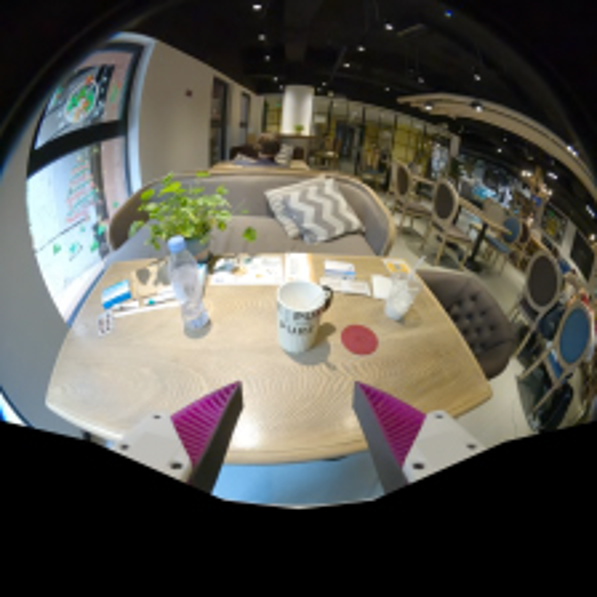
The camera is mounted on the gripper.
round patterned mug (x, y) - <302, 318>
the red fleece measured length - no red fleece in this image
